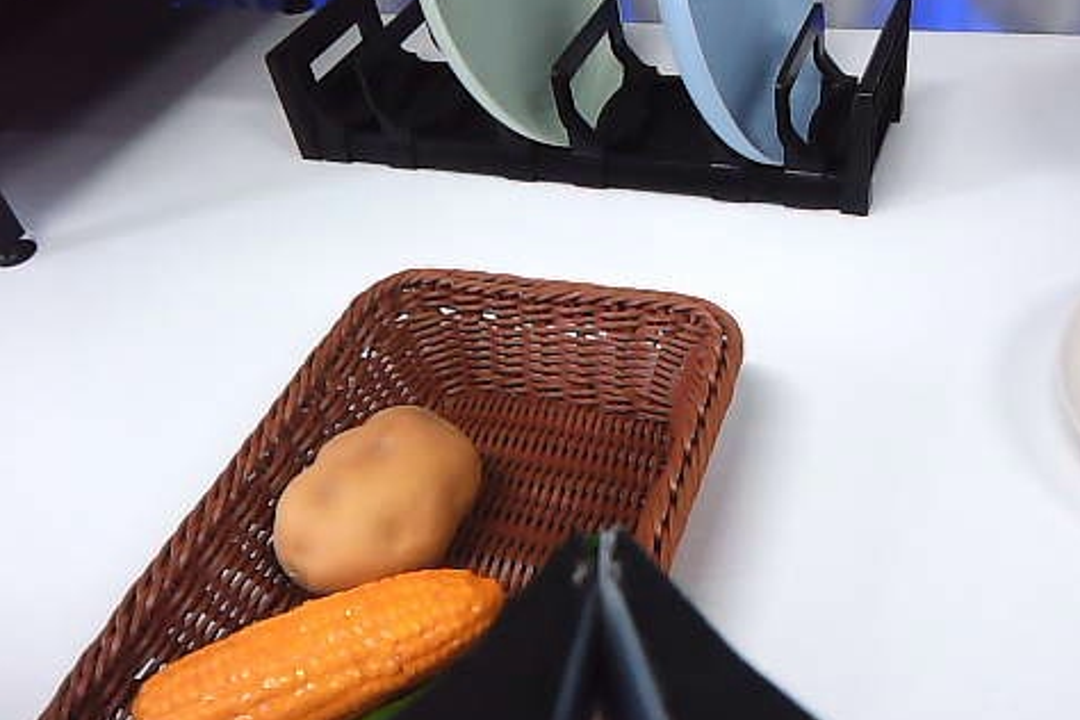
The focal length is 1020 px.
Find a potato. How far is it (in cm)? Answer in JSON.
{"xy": [377, 511], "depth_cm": 38.9}
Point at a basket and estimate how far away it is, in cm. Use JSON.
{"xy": [588, 393], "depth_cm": 48.7}
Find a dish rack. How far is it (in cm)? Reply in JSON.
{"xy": [390, 108], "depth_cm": 69.3}
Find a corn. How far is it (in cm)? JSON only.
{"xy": [315, 666], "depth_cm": 35.7}
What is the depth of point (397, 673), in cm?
36.4
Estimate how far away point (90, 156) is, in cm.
75.7
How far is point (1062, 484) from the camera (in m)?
0.441
